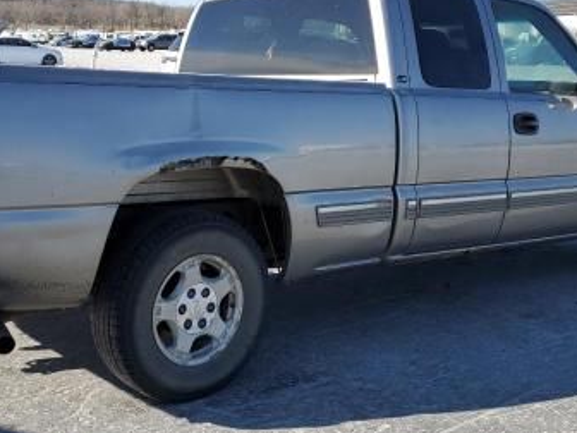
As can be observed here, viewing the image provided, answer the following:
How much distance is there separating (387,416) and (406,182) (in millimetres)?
1203

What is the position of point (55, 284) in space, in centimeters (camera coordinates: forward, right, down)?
(320, -89, 26)

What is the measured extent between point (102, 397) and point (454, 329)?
2049 mm

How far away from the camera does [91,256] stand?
10.6 ft

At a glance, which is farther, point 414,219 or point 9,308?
point 414,219

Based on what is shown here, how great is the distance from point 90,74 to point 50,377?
1454 millimetres

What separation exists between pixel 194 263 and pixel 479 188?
1.78 meters

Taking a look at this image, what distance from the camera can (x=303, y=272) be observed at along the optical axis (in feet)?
13.2

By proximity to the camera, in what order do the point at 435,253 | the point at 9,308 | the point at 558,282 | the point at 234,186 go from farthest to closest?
the point at 558,282 → the point at 435,253 → the point at 234,186 → the point at 9,308

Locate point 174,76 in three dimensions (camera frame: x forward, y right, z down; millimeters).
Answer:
(3327, -450, -552)

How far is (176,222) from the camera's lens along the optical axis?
3.46 metres

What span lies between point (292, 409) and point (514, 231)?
2.02m

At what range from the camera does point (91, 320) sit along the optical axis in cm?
344

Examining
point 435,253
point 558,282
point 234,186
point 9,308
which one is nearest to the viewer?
point 9,308

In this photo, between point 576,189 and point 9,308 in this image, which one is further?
point 576,189

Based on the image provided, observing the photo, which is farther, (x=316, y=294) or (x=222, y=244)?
(x=316, y=294)

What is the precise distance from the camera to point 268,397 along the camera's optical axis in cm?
369

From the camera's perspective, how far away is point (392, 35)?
430cm

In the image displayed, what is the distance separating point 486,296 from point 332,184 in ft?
6.28

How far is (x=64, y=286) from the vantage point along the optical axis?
323cm

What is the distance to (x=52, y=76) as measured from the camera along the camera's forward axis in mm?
3012

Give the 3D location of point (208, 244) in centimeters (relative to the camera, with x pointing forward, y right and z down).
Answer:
(354, -33, 12)

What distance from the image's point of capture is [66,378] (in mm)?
3767
